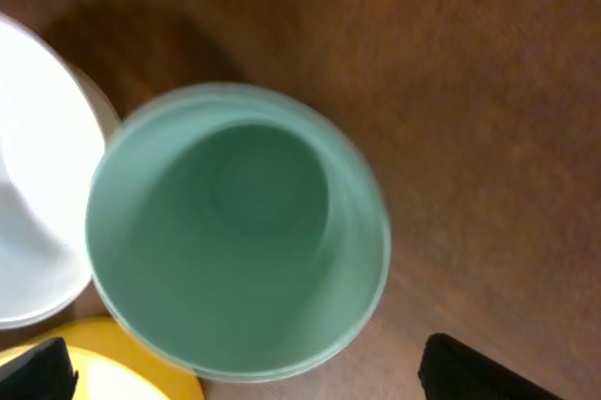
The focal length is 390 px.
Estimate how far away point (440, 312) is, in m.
0.19
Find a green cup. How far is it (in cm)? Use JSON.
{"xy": [238, 225], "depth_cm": 18.1}
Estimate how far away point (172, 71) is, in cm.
17.6
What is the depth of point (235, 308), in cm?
13.0
